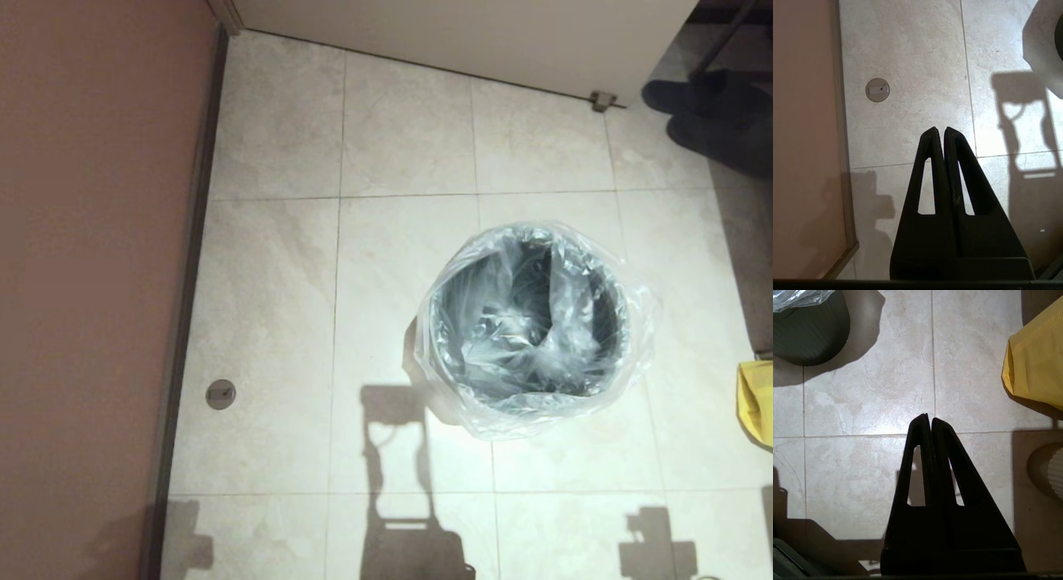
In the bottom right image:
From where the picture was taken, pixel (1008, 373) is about 0.590m away.
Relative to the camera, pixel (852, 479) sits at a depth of 0.593m.
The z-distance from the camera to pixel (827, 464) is 0.592m.
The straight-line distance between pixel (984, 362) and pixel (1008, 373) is 0.060m.
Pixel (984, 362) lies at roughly 0.606m from the camera.
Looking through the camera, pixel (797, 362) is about 0.562m away.
